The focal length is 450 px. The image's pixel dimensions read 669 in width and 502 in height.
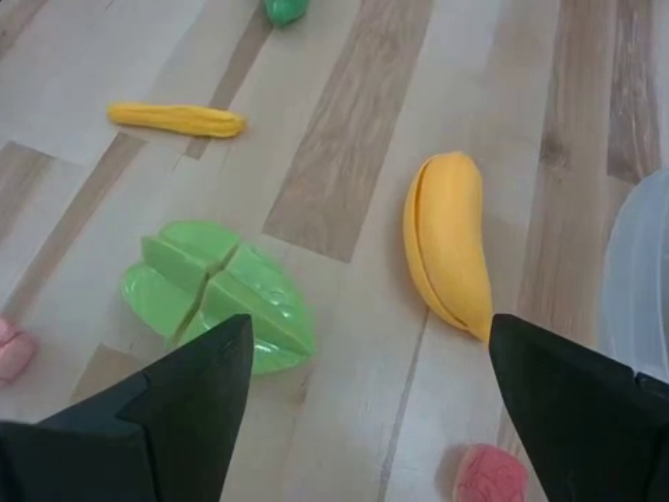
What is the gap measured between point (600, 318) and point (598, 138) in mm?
121

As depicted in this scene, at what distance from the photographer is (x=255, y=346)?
170 mm

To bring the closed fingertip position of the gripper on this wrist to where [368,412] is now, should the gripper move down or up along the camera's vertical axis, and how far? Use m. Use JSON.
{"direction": "down", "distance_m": 0.051}

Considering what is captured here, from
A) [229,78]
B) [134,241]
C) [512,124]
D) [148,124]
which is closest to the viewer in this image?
[134,241]

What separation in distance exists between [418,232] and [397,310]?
0.128 ft

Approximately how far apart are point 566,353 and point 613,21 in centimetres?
35.7

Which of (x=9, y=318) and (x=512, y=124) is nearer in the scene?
(x=9, y=318)

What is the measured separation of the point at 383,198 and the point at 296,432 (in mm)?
124

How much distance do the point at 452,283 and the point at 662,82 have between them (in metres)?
0.252

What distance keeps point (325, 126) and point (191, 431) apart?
0.208 m

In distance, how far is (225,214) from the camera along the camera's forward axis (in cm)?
22.3

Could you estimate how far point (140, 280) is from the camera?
0.169 meters

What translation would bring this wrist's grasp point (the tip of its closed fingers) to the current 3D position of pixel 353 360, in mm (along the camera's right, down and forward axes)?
(-1, 30, 96)

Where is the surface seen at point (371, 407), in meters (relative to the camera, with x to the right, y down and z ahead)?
(0.016, 0.069, 0.198)

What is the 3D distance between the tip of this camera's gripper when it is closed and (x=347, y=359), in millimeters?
100

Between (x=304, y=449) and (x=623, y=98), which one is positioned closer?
(x=304, y=449)

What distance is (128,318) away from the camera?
0.642ft

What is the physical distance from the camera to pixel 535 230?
0.820 ft

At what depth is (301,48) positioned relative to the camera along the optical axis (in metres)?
0.274

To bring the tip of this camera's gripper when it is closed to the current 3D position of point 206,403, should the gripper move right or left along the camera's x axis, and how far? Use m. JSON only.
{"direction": "left", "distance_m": 0.031}

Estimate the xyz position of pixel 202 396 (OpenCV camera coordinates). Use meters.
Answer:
(-0.022, 0.024, 0.074)

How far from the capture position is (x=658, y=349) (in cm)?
17.5

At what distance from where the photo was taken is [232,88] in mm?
254

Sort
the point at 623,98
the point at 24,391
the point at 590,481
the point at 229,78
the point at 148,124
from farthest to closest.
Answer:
the point at 623,98
the point at 229,78
the point at 148,124
the point at 24,391
the point at 590,481

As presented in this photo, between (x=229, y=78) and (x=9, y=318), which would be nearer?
(x=9, y=318)

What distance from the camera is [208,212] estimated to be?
221 mm

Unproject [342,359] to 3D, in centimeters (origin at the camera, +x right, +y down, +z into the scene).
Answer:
(0.3, 4.9, 20.4)
